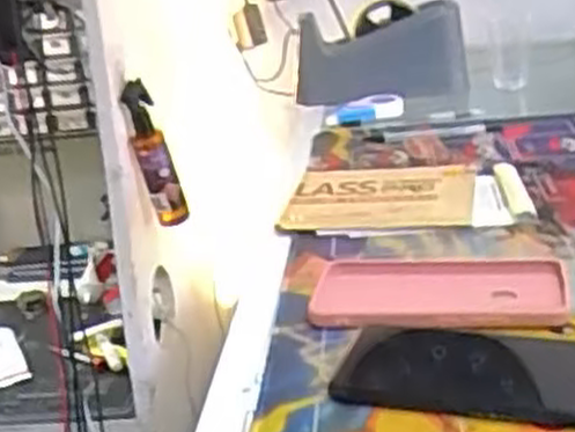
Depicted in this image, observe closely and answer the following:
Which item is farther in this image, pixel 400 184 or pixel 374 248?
pixel 400 184

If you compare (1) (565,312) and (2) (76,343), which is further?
(2) (76,343)

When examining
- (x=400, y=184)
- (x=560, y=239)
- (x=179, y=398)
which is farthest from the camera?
(x=179, y=398)

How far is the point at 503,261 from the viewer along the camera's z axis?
0.626 metres

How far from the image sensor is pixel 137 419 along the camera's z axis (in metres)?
1.017

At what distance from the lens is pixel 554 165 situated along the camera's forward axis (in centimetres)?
79.8

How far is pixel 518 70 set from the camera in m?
1.109

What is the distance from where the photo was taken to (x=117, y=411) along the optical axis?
102.5 cm

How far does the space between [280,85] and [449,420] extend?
0.860 m

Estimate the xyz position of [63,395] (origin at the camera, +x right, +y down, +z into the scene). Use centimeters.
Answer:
(-25.7, 20.5, 106.2)

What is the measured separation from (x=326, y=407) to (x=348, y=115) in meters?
0.541

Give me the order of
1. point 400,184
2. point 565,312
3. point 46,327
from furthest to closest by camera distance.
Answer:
point 46,327
point 400,184
point 565,312

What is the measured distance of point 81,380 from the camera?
1065 millimetres

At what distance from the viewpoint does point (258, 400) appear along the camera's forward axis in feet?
1.702

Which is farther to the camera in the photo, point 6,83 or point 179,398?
point 6,83

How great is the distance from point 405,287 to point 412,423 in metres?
0.141

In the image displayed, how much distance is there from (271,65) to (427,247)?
0.629m

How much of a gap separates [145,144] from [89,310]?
15.39 inches

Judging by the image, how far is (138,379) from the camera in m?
1.023

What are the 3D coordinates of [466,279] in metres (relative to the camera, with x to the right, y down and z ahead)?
(0.119, 0.042, 0.608)

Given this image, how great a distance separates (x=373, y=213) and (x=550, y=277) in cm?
17.9

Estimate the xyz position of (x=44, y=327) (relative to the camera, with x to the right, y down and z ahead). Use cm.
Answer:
(-32.2, 14.7, 123.1)

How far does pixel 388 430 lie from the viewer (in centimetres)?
47.1
